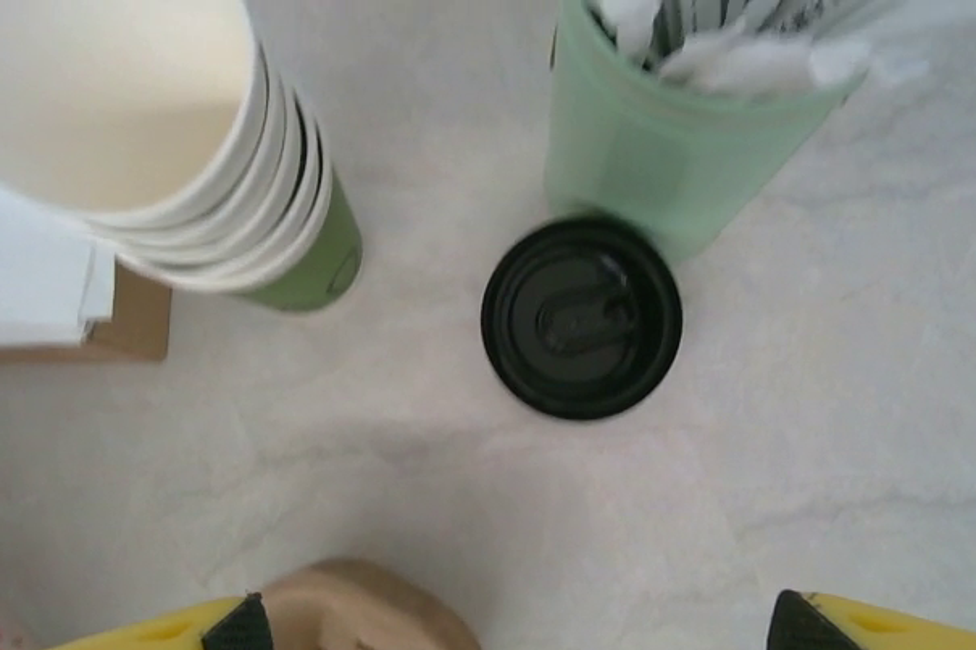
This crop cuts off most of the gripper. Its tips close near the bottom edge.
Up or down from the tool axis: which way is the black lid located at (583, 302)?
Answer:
To aim directly at the black lid located at (583, 302), the end effector must shift, in its own frame, down.
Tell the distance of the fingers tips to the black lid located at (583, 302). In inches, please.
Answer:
The black lid located at (583, 302) is 8.6 in away.
